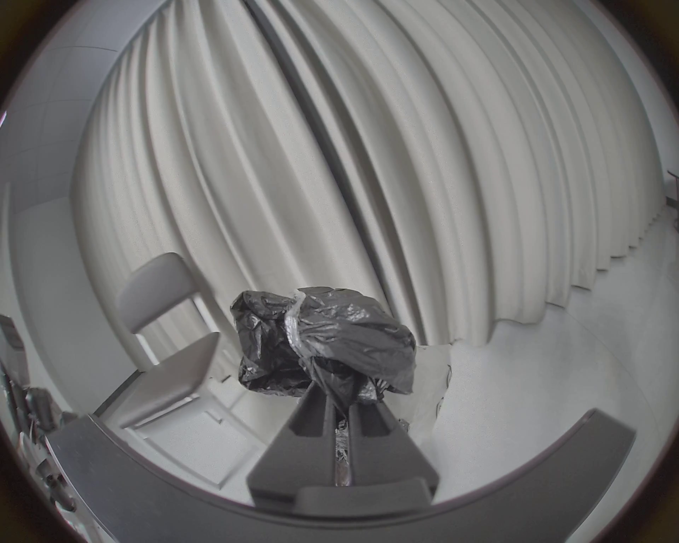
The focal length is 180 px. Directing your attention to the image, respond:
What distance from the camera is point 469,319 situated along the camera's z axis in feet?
1.817

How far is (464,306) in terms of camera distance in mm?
550

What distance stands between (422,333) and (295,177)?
64.0 cm

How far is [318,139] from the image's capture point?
1.392ft

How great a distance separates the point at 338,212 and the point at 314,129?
243mm

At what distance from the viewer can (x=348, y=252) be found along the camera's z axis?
521 millimetres

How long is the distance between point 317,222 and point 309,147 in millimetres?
221

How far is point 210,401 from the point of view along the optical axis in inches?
13.26

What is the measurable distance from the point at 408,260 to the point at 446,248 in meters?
0.153

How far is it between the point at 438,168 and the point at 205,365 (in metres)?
0.828

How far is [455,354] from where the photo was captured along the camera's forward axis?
0.605 meters

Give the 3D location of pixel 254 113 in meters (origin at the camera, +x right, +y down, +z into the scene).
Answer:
(-0.272, -0.509, 0.439)

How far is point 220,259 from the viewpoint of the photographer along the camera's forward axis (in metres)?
0.659

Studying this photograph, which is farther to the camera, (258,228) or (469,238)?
(258,228)

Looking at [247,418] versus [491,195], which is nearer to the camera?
[491,195]

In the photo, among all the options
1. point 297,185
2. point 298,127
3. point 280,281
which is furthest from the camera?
point 280,281

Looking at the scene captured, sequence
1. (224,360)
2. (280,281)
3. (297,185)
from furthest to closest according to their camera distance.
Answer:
(224,360) → (280,281) → (297,185)

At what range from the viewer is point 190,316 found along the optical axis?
2.645 ft

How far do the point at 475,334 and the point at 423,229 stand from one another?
42.8cm

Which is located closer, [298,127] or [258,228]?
[298,127]

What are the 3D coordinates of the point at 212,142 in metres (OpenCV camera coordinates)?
(-0.454, -0.461, 0.487)

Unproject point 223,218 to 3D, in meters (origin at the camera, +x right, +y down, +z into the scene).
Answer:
(-0.390, -0.179, 0.540)

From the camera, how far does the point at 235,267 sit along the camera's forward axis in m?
0.695
